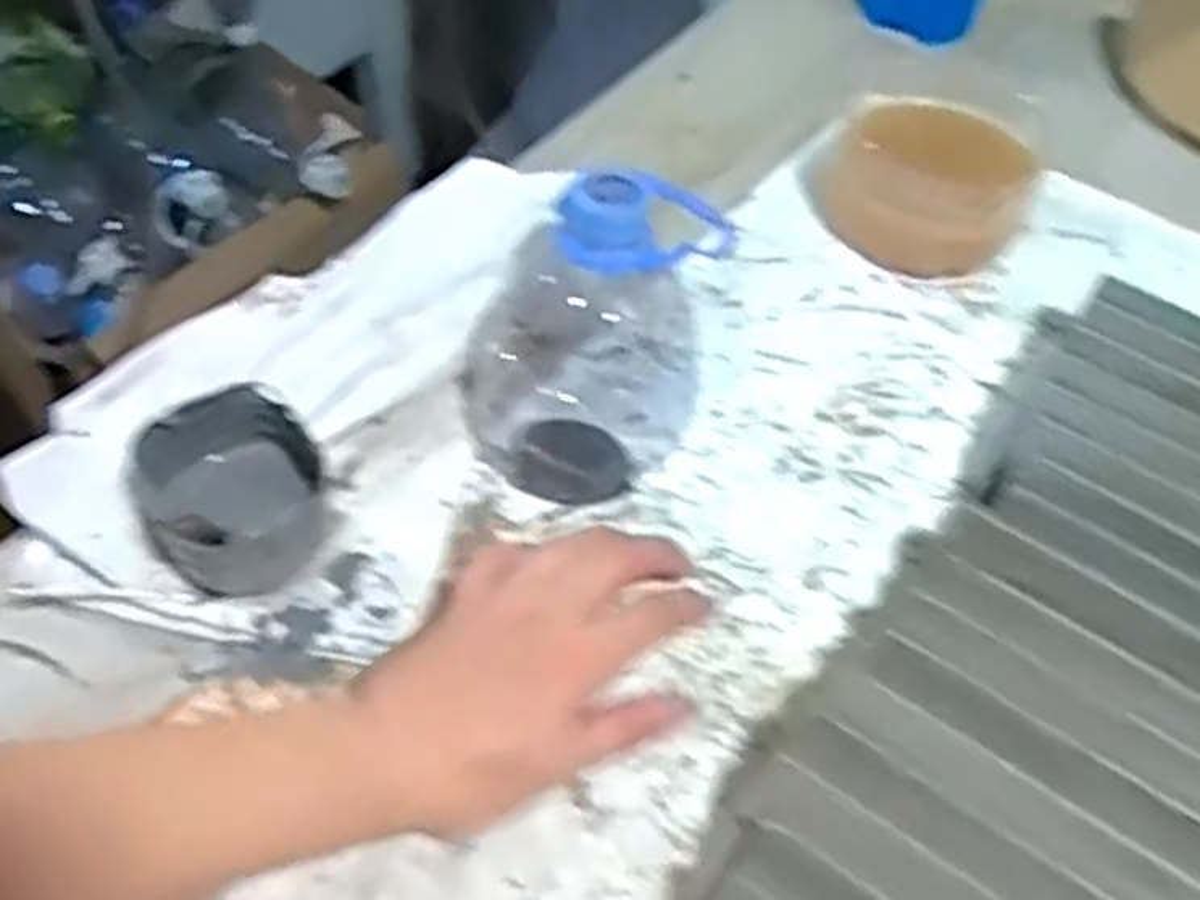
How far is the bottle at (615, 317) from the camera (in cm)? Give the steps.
Endpoints: (669, 183), (526, 493)
Actual size ≈ 13.7 cm
Size in the image = √((669 - 526)² + (493 - 183)²) = 341 px
Focal length ≈ 1210 px
Distance from the camera = focal length · actual size / size in the image = 1210 · 13.7 / 341 = 48.6 cm
